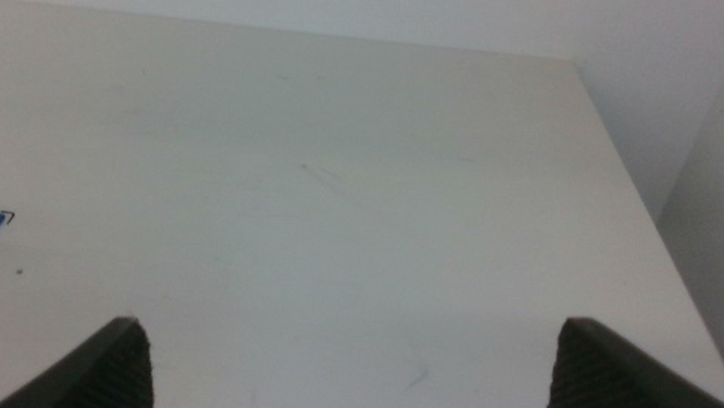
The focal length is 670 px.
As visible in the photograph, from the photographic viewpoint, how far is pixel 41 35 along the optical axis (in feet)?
1.777

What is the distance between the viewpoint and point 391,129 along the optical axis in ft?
1.616

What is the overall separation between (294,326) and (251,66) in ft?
0.932

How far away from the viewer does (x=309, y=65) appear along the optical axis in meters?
0.564

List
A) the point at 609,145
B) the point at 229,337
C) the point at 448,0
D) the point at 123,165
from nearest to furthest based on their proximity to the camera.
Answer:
the point at 229,337
the point at 123,165
the point at 609,145
the point at 448,0

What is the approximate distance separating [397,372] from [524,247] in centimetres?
13.0

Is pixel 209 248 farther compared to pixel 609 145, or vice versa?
pixel 609 145

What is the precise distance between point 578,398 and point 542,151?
40.3cm

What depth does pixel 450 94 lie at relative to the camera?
0.553 m

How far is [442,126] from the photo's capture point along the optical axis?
1.665 ft

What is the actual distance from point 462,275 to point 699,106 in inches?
16.35

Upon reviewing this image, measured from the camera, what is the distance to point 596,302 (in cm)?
37.5

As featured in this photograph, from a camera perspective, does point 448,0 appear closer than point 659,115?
Yes

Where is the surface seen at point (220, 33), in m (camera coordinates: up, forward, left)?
(0.151, 0.589, 0.126)

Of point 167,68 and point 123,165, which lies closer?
point 123,165

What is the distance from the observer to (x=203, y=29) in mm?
590

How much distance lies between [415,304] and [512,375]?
5.8cm

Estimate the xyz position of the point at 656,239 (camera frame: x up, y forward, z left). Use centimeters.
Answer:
(-2.2, 42.9, -18.0)

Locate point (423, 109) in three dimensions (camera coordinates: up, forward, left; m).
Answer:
(0.073, 0.524, -0.047)

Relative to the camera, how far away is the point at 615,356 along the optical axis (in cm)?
10.2

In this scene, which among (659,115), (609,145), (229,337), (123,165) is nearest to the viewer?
(229,337)

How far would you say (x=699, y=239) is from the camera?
0.660 meters

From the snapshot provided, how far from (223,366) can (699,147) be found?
552 millimetres
